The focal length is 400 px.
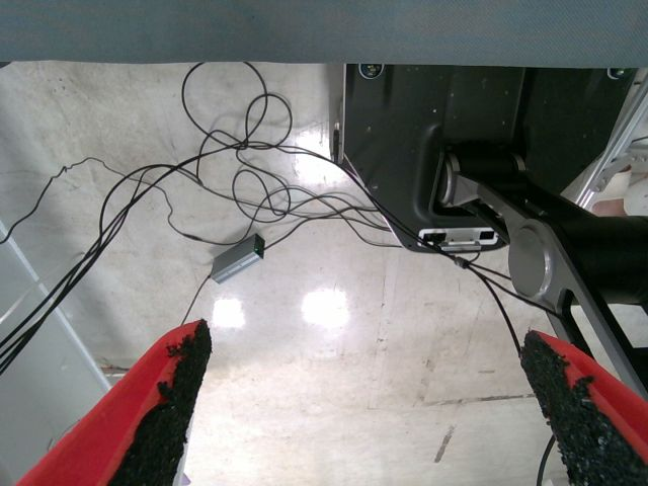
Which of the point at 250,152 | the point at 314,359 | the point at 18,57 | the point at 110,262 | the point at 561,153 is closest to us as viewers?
the point at 18,57

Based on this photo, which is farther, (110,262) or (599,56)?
(110,262)

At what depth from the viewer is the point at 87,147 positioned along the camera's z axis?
115.5 cm

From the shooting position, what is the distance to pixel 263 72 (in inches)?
41.21

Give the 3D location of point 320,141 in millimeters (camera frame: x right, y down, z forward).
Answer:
(-31, -319, 1192)

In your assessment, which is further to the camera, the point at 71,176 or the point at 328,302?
the point at 328,302

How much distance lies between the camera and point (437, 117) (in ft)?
2.829

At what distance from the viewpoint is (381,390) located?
225.2 centimetres

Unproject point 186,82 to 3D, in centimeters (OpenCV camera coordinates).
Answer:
(-38.7, -44.2, 105.1)

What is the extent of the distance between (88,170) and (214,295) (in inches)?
26.20

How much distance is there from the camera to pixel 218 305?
1.681 metres

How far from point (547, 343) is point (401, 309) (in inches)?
67.53

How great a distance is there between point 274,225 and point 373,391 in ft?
4.332

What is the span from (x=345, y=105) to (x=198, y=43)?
0.680 m

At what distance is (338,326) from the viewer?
182.2 centimetres

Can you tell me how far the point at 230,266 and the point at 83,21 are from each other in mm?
1230

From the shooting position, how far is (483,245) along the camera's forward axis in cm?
103.2

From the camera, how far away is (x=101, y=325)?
1734 mm

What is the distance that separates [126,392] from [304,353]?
6.420ft

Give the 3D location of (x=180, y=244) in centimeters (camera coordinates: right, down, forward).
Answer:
(-54.9, -0.8, 143.9)

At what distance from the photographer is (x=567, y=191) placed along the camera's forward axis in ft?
4.219

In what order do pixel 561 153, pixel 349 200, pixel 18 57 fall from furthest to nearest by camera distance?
1. pixel 349 200
2. pixel 561 153
3. pixel 18 57

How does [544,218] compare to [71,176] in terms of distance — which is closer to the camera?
[544,218]
